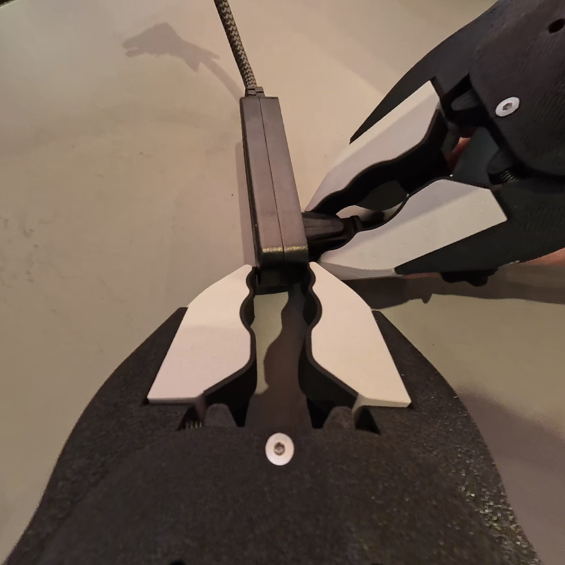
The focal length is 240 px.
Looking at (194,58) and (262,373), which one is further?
(194,58)

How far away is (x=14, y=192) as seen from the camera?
0.539 feet

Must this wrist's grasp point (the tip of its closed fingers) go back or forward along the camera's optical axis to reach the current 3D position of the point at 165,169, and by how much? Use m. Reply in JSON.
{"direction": "forward", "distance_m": 0.029}

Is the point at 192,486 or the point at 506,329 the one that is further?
the point at 506,329

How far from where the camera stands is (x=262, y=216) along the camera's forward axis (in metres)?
0.114

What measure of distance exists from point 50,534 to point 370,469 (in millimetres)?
58

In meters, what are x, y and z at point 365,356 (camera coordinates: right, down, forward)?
(0.026, 0.023, 0.075)

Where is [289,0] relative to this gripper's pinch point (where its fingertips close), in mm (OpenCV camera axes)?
(7, -262, 83)

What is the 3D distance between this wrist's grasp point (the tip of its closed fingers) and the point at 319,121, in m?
0.132

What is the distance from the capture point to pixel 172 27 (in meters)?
0.213

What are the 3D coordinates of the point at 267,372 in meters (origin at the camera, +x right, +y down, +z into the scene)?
(-0.009, 0.052, 0.138)

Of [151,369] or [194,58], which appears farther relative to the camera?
[194,58]

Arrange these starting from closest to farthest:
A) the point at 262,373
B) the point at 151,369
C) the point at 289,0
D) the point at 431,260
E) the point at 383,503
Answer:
the point at 383,503 → the point at 151,369 → the point at 431,260 → the point at 262,373 → the point at 289,0

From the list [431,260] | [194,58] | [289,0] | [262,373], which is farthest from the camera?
[289,0]

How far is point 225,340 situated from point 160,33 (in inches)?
11.32

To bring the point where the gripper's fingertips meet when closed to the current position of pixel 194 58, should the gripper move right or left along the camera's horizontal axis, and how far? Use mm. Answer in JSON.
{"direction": "left", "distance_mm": 75}

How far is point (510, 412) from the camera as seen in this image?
0.446ft

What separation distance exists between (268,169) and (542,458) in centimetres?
21.6

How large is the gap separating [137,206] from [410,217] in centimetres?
16.9

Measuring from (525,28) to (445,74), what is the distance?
2.4 centimetres

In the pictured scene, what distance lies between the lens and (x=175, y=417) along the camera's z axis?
0.058m

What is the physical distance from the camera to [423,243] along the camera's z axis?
98 mm

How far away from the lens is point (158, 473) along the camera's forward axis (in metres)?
0.045

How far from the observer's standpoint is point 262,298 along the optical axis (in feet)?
0.492

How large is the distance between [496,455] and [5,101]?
41.3 cm

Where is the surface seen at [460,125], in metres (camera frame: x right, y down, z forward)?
(0.078, -0.069, 0.104)

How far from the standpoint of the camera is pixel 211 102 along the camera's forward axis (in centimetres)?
19.1
